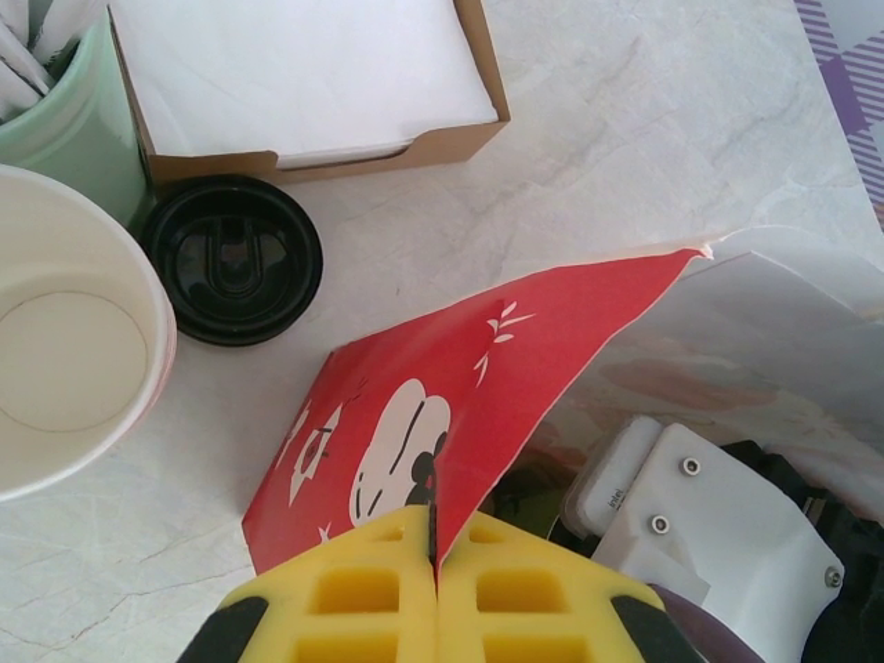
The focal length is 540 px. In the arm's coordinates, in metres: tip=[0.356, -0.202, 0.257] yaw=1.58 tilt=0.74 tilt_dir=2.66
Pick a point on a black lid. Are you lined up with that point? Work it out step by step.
Black lid: at (235, 252)
Spot straight below the gripper: (274, 469)
Error right in the image ≈ -0.027 m
Error up in the image ≈ 0.116 m
Image right, in the arm's axes = (cos(yaw), sin(yaw)) = (cos(1.58), sin(1.58)) = (-0.009, 1.000)
Image up, in the arm's axes = (-sin(yaw), cos(yaw)) = (-1.000, -0.009)
Move = error right * image right + error up * image up = -0.027 * (-0.009, 1.000) + 0.116 * (-1.000, -0.009) = (-0.116, -0.028) m
Target = tip + move = (0.356, -0.202) + (-0.116, -0.028) = (0.240, -0.230) m
Distance to move = sqrt((-0.116)^2 + (-0.028)^2) = 0.119 m
Lined up (within 0.02 m)? 0.119 >= 0.02, so no
